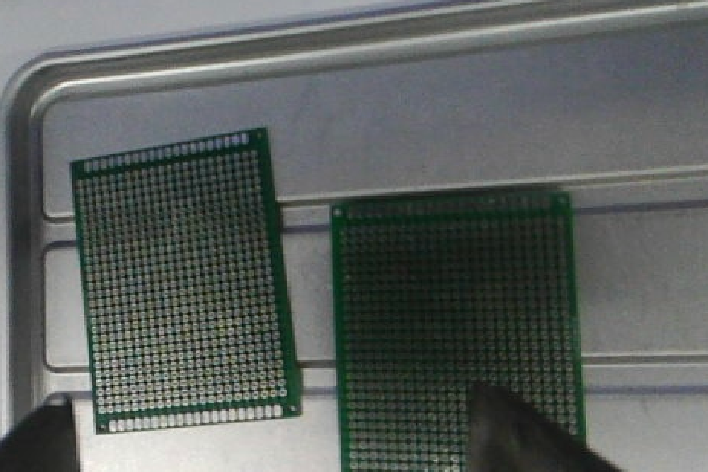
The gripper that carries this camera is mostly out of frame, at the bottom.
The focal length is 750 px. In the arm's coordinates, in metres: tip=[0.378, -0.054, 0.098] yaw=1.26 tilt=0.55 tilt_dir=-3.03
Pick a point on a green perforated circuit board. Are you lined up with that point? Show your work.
Green perforated circuit board: pixel (454, 286)
Where the gripper would land: (356, 409)
Error right in the picture ≈ 0.027 m
Error up in the picture ≈ 0.032 m
Picture right, in the arm's axes = (cos(yaw), sin(yaw)) = (cos(1.26), sin(1.26)) = (0.306, 0.952)
Picture up, in the arm's axes = (-sin(yaw), cos(yaw)) = (-0.952, 0.306)
Move = error right · picture right + error up · picture up = 0.027 · (0.306, 0.952) + 0.032 · (-0.952, 0.306) = (-0.022, 0.035) m
Target = tip + move = (0.378, -0.054) + (-0.022, 0.035) = (0.356, -0.019) m
Length of the move = √((-0.022)² + 0.035²) = 0.041 m
Lined up (within 0.02 m)? 0.041 ≥ 0.02, so no
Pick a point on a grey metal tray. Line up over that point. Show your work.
Grey metal tray: pixel (597, 89)
Where the gripper would land: (356, 409)
Error right in the picture ≈ 0.064 m
Error up in the picture ≈ 0.081 m
Picture right, in the arm's axes = (cos(yaw), sin(yaw)) = (cos(1.26), sin(1.26)) = (0.306, 0.952)
Picture up, in the arm's axes = (-sin(yaw), cos(yaw)) = (-0.952, 0.306)
Move = error right · picture right + error up · picture up = 0.064 · (0.306, 0.952) + 0.081 · (-0.952, 0.306) = (-0.058, 0.086) m
Target = tip + move = (0.378, -0.054) + (-0.058, 0.086) = (0.320, 0.032) m
Length of the move = √((-0.058)² + 0.086²) = 0.104 m
Already lined up (within 0.02 m)? 0.104 ≥ 0.02, so no
